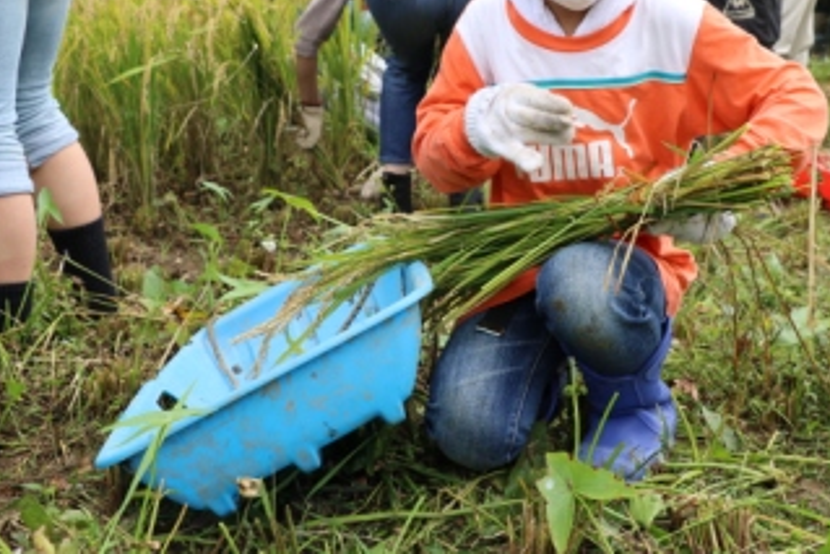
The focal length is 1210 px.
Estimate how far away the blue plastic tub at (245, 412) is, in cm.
141.9
